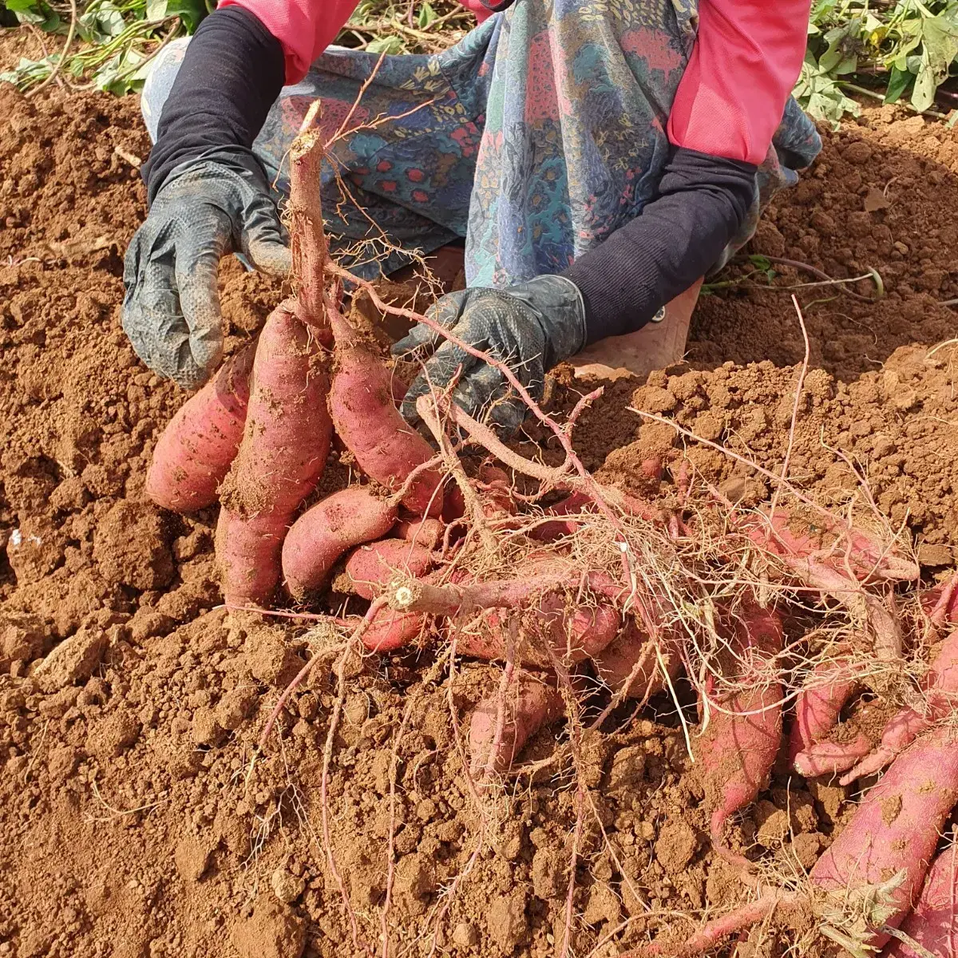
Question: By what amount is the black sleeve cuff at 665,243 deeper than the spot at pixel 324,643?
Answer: 169 mm

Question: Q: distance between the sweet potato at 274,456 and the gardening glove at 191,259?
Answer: 145 mm

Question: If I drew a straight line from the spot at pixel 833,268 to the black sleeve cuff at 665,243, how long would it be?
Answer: 304 mm

